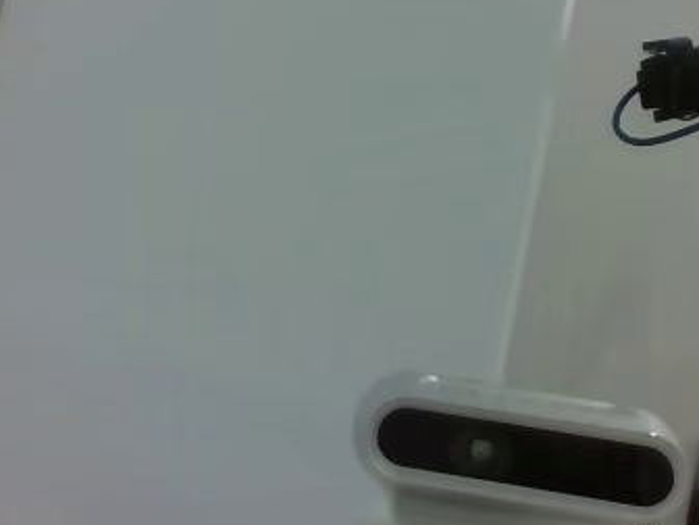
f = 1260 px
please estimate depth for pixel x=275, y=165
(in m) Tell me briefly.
0.854 m, roughly.

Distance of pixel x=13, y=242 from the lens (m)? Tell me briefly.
Looks like 0.854 m.

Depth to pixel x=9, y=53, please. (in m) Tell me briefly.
0.863 m, roughly.

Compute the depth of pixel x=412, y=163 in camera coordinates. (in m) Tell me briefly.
The depth is 0.852 m.

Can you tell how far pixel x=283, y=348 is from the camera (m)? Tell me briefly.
Depth: 0.846 m.

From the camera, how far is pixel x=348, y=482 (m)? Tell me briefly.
The camera is 0.840 m from pixel x=348, y=482.

